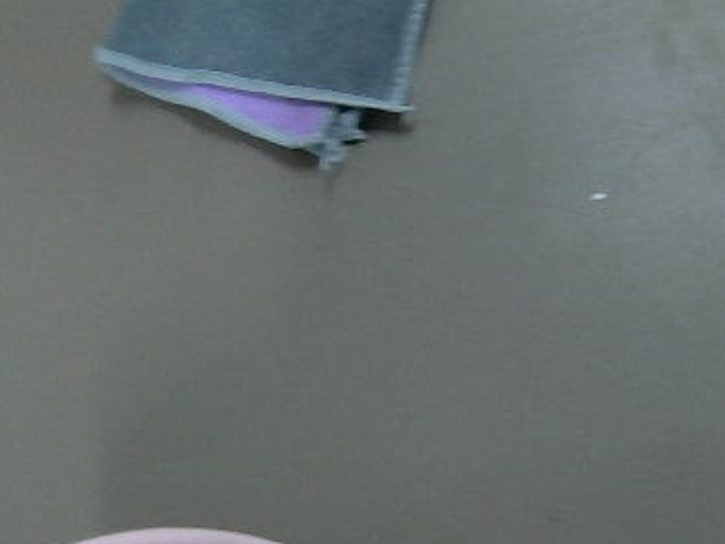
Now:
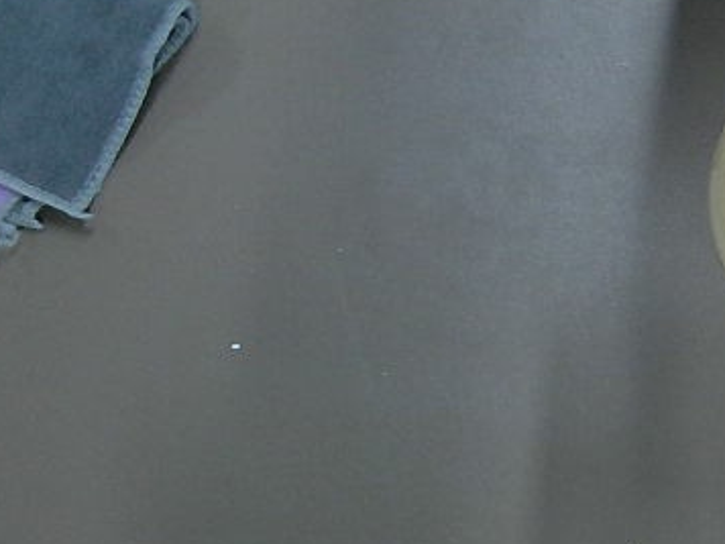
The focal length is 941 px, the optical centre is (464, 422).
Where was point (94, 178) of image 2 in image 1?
[402, 73]
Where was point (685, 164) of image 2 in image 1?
out of view
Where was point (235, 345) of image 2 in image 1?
[595, 195]
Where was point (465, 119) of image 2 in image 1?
out of view
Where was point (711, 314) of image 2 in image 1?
out of view
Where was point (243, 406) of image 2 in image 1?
[623, 251]
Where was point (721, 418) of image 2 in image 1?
out of view
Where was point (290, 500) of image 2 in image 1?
[704, 332]
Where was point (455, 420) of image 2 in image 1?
out of view
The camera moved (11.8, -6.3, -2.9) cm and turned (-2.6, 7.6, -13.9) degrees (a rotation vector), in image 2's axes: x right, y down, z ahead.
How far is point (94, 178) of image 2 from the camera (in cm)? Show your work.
Same point in image 1: (402, 73)
Lens distortion: small
With the camera's turn undone = (402, 73) rotated by (2.6, -7.6, 13.9) degrees = (368, -1)
Shift in x = 368 - 94 = 274 px
Pixels from centre = 368 - 464 = -96 px
Depth = (focal length * move right - pixels from centre * move ahead) / shift = (941 * 11.8 - (-96) * (-2.9)) / 274 = (11103.8 - 278.4) / 274 = 10825.4 / 274 = 39.5 cm
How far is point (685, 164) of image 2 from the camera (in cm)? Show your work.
Same point in image 1: out of view, so can't triangulate
Estimated depth: about 40.0 cm
